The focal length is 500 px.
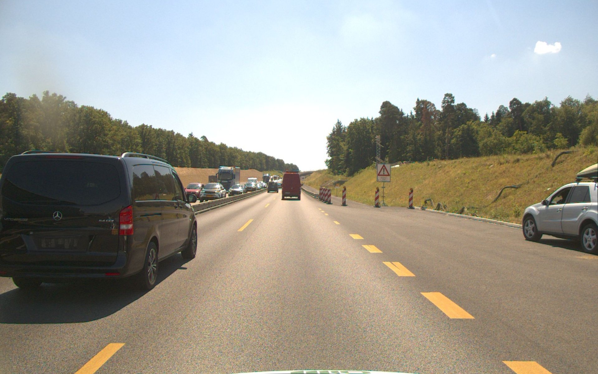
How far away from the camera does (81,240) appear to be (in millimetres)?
5688

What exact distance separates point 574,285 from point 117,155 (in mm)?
7269

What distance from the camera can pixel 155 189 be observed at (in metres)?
7.55

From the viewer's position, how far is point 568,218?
44.9 feet

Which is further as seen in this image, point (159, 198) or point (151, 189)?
point (159, 198)

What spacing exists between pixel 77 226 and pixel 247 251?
631 cm

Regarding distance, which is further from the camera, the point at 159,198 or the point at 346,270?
the point at 346,270

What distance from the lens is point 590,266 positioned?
10216 mm

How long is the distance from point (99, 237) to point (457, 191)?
33.8 metres

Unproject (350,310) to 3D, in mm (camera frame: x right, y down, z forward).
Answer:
(585, 1501, 6255)

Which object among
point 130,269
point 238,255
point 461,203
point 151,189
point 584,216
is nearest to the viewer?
point 130,269

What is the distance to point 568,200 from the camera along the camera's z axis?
540 inches

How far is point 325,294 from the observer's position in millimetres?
7137

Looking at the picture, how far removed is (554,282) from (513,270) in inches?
45.8

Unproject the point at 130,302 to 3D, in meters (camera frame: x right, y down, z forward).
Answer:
(-2.15, 1.40, 6.23)

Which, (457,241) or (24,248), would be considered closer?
(24,248)

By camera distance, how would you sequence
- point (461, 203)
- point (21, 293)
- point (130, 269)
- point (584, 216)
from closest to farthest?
point (21, 293) < point (130, 269) < point (584, 216) < point (461, 203)

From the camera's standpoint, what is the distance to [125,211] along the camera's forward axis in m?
6.15

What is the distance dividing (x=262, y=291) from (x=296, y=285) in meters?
0.68

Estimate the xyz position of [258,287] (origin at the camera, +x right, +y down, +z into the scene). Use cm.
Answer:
(-69, 150, 762)

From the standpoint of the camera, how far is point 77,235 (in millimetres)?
5574

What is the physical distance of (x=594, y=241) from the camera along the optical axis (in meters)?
12.5

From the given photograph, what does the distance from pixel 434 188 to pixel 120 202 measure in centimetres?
3837
